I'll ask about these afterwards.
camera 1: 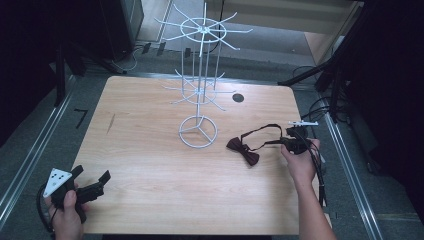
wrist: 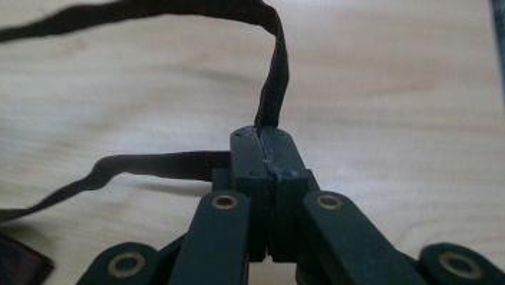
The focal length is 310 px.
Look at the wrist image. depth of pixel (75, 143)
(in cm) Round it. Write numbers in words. fifteen centimetres
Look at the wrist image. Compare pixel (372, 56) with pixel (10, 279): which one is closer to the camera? pixel (10, 279)
